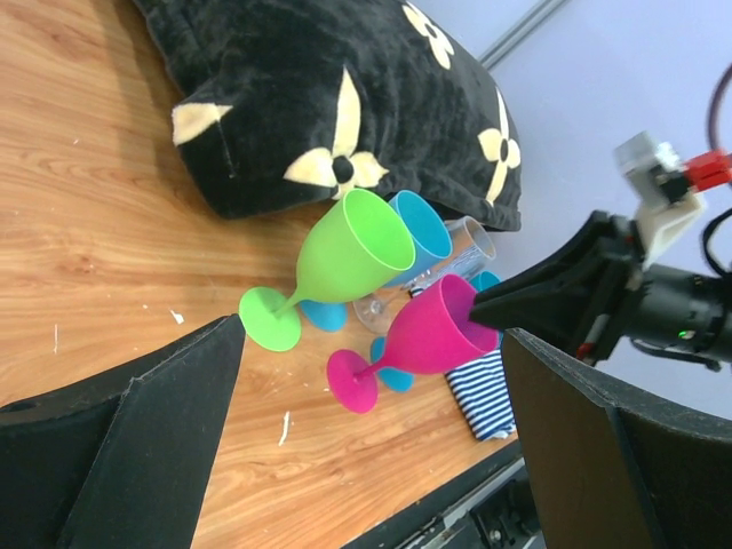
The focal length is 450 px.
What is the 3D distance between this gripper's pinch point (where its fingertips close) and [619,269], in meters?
0.212

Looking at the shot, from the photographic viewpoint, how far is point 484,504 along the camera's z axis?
1.774 feet

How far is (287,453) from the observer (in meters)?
0.396

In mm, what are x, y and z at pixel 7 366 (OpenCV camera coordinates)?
(-235, 57, 284)

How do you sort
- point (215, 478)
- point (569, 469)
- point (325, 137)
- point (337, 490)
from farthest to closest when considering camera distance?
point (325, 137) > point (337, 490) > point (215, 478) > point (569, 469)

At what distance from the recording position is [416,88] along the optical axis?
0.522 m

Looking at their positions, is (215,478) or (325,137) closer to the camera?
(215,478)

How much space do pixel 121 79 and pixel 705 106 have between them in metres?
0.865

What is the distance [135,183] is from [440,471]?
459 millimetres

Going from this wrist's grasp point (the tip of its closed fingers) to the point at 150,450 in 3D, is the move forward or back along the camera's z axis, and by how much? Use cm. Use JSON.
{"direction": "back", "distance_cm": 5.9}

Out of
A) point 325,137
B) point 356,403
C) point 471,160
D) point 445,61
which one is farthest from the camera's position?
point 471,160

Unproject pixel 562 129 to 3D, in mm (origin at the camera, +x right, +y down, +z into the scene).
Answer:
(368, -290, 864)

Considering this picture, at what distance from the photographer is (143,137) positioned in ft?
1.542

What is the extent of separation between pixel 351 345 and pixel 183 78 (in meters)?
0.341

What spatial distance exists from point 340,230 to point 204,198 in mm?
176

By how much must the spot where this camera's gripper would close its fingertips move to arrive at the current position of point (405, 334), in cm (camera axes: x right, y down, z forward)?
(3.1, 3.4, 27.3)

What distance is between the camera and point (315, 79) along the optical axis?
0.429m

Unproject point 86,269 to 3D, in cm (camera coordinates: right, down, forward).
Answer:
(-22.9, -0.7, 35.2)

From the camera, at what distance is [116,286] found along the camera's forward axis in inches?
14.31

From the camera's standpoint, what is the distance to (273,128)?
1.358 ft

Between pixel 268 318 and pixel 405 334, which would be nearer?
pixel 405 334

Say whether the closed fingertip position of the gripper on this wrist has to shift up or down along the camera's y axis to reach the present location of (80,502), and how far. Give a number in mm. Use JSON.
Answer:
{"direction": "down", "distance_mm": 17}

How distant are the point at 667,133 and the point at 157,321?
839mm

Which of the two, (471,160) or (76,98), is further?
(471,160)

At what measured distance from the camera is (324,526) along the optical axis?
1.257 feet

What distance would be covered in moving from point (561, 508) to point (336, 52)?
45.2 centimetres

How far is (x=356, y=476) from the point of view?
0.436 meters
